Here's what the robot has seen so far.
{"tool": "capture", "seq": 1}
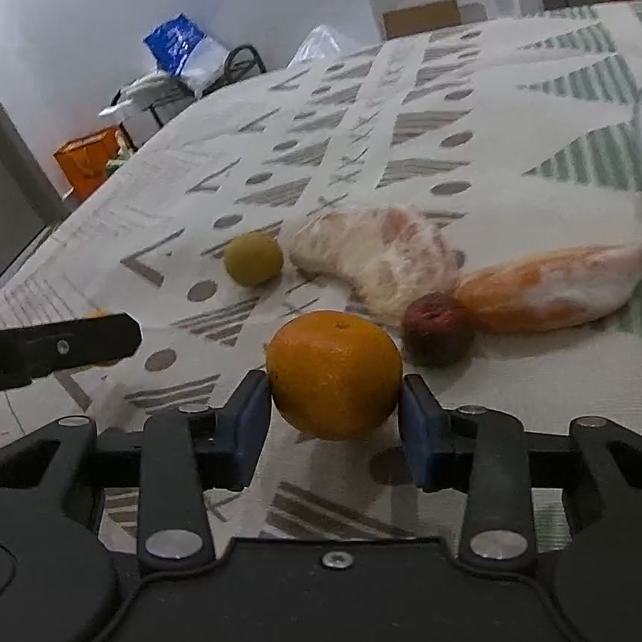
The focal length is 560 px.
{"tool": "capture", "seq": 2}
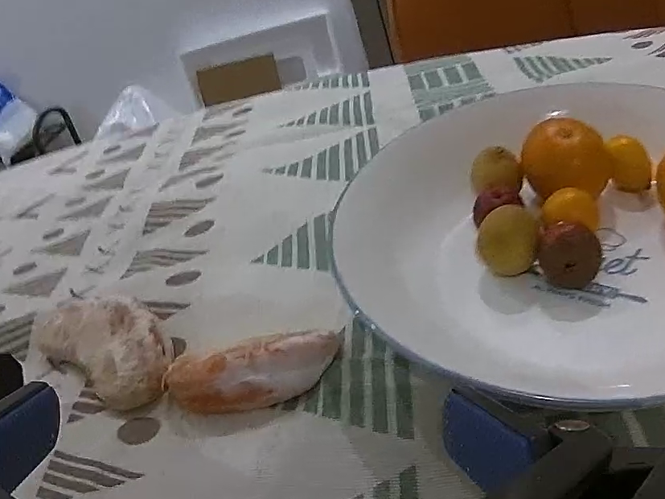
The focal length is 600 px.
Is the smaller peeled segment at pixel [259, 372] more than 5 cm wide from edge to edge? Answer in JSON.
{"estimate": false}
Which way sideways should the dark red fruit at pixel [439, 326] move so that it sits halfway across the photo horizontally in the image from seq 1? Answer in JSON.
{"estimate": "left"}
